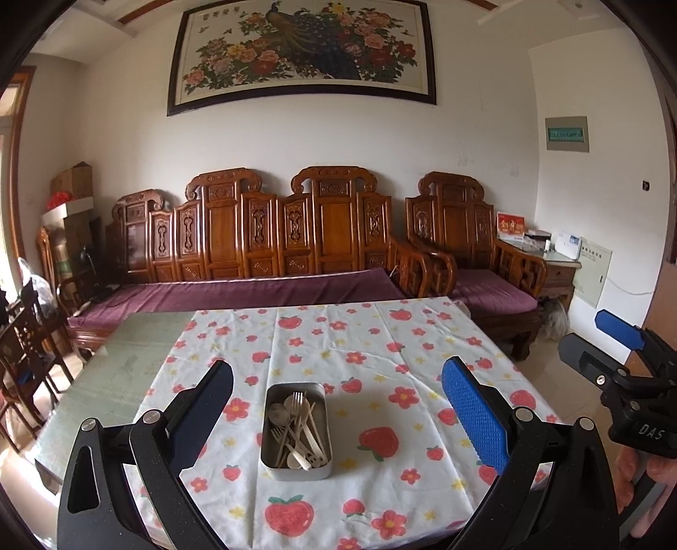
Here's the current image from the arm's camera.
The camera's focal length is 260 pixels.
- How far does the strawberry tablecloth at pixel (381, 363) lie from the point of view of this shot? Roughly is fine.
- I'd say 0.7 meters.
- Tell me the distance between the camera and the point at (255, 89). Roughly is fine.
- About 1.2 meters from the camera.
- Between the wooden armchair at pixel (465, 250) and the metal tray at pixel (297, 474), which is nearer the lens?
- Should be the metal tray.
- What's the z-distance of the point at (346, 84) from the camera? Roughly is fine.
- 1.3 meters or so.
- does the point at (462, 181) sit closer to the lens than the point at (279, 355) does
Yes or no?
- no
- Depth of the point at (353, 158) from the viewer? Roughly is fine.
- It's 1.5 meters away.
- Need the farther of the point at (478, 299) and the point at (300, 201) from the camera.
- That's the point at (300, 201).
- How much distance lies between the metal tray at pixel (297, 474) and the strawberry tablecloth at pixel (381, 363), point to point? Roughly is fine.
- Close to 0.4 meters.
